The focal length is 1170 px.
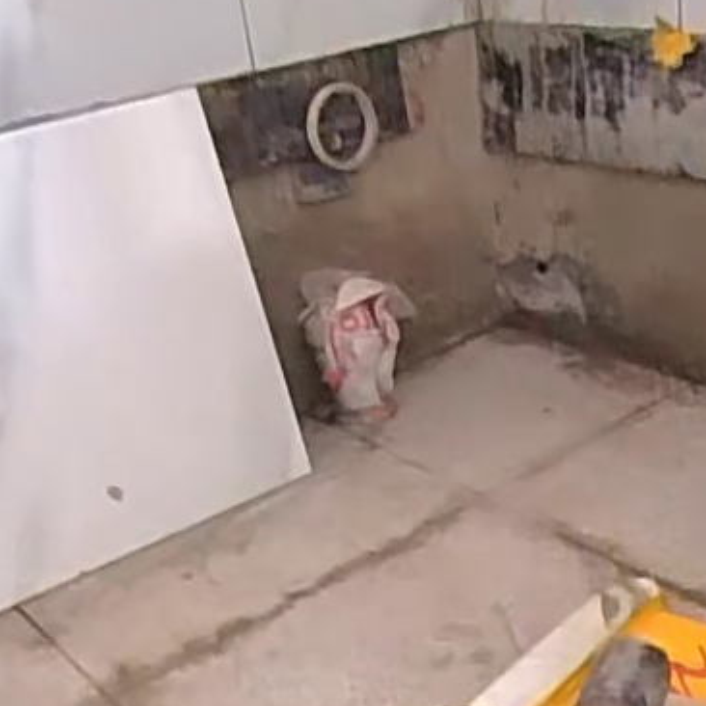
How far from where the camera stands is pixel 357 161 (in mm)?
1315

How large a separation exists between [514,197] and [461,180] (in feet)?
0.230

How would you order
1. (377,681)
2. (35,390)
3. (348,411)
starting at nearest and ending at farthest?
(377,681), (35,390), (348,411)

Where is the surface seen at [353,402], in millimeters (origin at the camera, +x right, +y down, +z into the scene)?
(2, 56, 1326)

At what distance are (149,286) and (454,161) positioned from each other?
40.7 centimetres

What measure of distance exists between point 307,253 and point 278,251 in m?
0.043

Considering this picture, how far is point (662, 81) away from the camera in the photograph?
114.4cm

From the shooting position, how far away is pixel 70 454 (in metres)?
1.199

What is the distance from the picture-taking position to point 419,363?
1.486 m

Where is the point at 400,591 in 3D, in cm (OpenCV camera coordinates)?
(4.1, 21.1, 102.6)

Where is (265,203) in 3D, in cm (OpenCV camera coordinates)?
(-8.9, -15.4, 125.1)

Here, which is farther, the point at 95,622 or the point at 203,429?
the point at 203,429

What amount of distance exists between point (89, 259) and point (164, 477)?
0.238 metres

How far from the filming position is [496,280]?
4.896ft

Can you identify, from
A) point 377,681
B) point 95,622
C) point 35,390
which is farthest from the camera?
point 35,390

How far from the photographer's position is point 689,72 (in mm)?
1123

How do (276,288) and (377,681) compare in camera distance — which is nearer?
(377,681)

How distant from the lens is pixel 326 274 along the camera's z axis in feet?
4.306

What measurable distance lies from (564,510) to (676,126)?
40.2 cm

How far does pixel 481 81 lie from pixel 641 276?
0.291 m

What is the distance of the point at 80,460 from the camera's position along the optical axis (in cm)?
120.3

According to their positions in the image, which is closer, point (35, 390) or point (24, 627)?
point (24, 627)

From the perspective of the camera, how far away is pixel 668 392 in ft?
4.158
